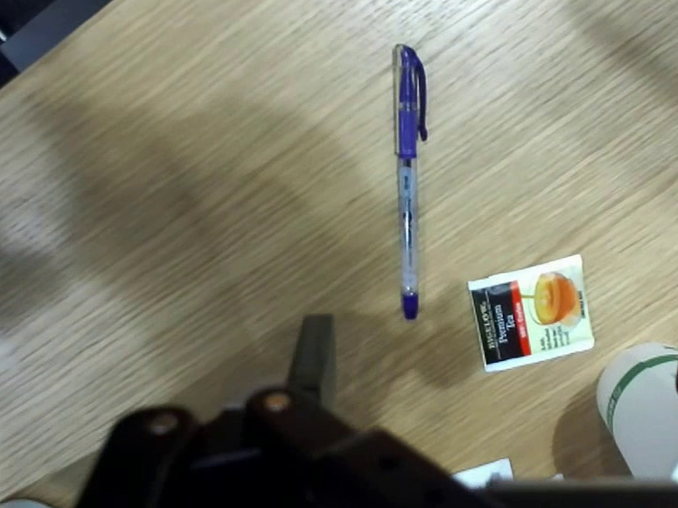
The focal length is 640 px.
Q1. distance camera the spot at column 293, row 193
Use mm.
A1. 334 millimeters

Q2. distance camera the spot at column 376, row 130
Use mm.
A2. 327 millimeters

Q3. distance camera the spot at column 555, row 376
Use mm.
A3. 365 millimeters

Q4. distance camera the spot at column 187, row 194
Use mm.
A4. 334 millimeters

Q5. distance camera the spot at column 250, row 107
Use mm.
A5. 323 millimeters

